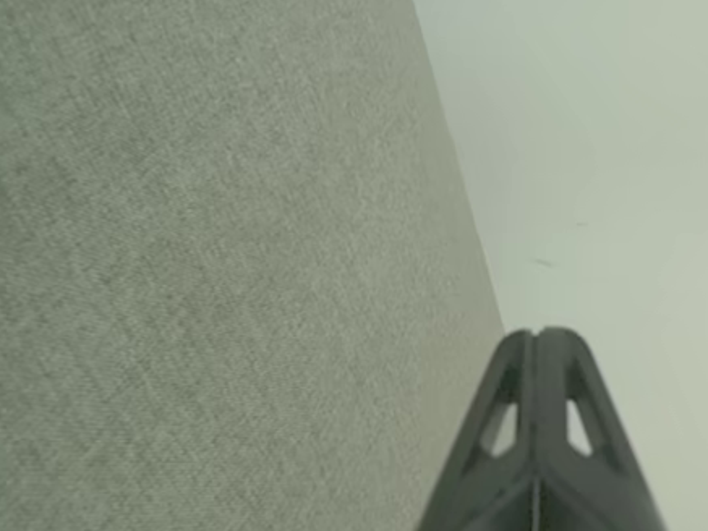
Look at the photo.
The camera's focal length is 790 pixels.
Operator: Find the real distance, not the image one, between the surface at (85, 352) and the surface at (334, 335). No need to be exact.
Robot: 5 in
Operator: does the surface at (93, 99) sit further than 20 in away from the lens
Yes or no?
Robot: no
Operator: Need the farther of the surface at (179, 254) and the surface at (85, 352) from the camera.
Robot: the surface at (179, 254)
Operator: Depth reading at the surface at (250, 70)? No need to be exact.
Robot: 11 in
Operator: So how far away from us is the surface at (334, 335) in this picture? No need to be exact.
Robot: 12 in
